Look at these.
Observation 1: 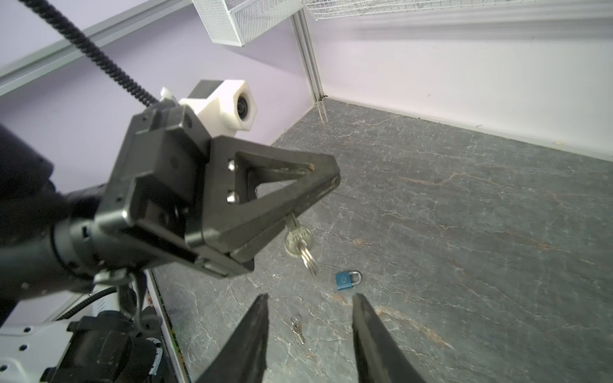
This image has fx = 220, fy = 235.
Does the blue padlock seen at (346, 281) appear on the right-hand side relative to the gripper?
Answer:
yes
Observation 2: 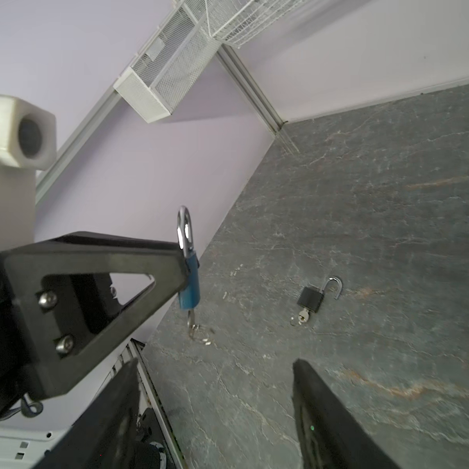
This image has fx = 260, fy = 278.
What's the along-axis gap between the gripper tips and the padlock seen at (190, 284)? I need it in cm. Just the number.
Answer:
4.5
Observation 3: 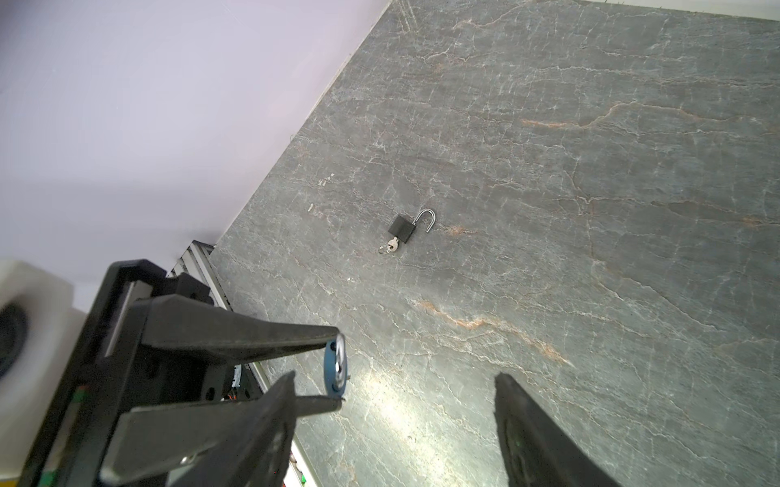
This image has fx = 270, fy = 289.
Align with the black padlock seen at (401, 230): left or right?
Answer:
right
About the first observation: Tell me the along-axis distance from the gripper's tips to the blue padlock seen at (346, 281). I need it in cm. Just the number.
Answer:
19.2
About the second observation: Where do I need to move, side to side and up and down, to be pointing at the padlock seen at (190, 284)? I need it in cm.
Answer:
1.1 left and 0.3 up
